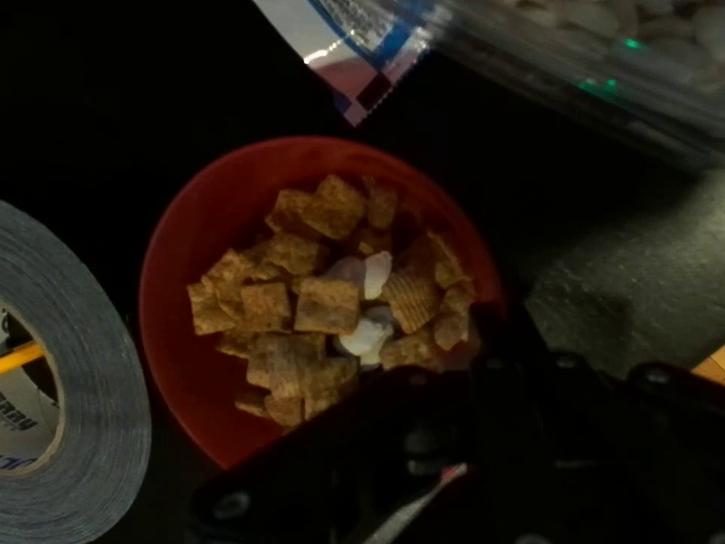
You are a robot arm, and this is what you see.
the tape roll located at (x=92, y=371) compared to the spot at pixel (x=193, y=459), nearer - The tape roll located at (x=92, y=371).
